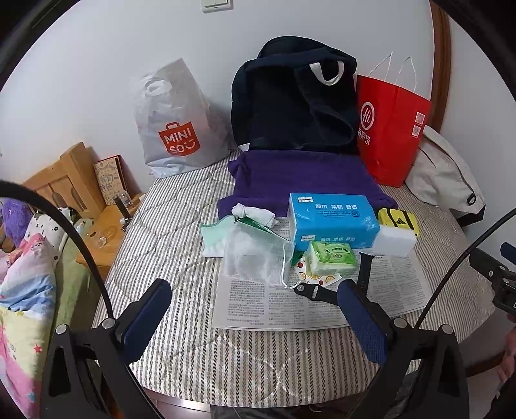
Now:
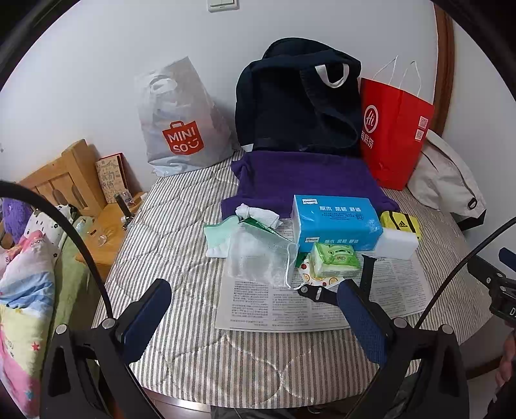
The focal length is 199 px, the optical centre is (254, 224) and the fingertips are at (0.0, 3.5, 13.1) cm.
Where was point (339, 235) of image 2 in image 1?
[335, 233]
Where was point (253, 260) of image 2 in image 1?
[249, 259]
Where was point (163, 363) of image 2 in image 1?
[162, 362]
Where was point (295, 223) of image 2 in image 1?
[291, 222]
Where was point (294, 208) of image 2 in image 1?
[290, 207]
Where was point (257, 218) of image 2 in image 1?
[253, 217]
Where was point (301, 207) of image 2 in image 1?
[296, 205]
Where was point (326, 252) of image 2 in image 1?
[322, 250]
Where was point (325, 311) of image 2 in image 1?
[322, 309]
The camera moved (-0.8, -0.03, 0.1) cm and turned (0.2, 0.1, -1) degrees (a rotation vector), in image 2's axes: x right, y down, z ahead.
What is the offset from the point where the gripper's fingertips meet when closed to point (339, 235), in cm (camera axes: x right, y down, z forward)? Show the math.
In image 1: (335, 233)
Lens distortion: small
Corrected for the turn = (335, 233) rotated by (-0.2, -0.1, 1) degrees = (334, 235)
Shift in x = 334 - 339 = -5 px, too small to triangulate
Estimated depth: about 30.4 cm
Right of the camera: about 13.8 cm
Down from the camera: about 1.9 cm
Offset = (right, down, depth) - fingertips = (13.8, 1.9, 30.4) - (0.0, 3.5, 13.1) = (13.8, -1.6, 17.3) cm
Is that point where the fingertips would close? no
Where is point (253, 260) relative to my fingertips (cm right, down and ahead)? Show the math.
In image 1: (249, 259)
Lens distortion: small
Corrected for the turn = (249, 259) rotated by (-0.2, -0.1, 1) degrees = (248, 260)
Shift in x = 248 - 253 = -5 px, too small to triangulate
Estimated depth: about 31.6 cm
Right of the camera = (x - centre x) * depth / focal length = (253 - 254) * 31.6 / 199 = -0.2 cm
Down from the camera = (y - centre y) * depth / focal length = (260 - 224) * 31.6 / 199 = 5.7 cm
Offset = (right, down, depth) - fingertips = (-0.2, 5.7, 31.6) - (0.0, 3.5, 13.1) = (-0.2, 2.2, 18.5) cm
Is that point where the fingertips would close? no
